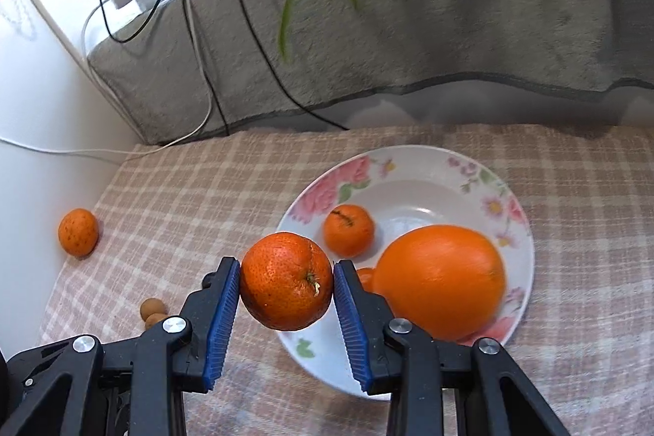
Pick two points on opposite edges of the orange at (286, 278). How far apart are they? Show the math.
Physical span ≈ 4.2 cm
Opposite edges: (286, 231), (286, 331)
Apparent span = 331 − 231 = 100 px
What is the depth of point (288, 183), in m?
0.30
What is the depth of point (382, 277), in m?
0.15
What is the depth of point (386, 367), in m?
0.07
